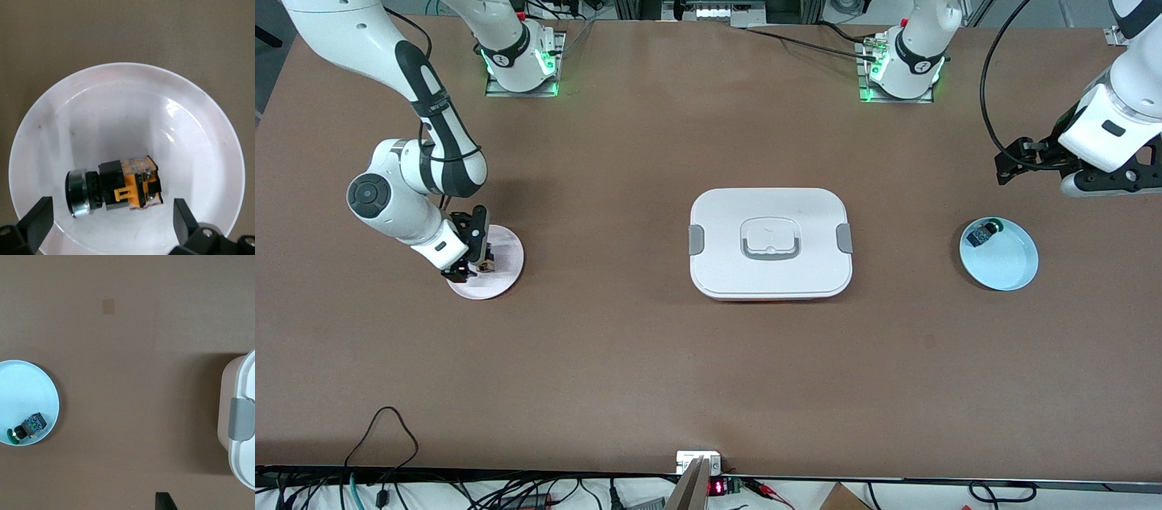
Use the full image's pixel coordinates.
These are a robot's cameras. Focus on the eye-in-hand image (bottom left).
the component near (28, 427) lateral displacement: 0.13 meters to the left
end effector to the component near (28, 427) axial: 0.39 meters
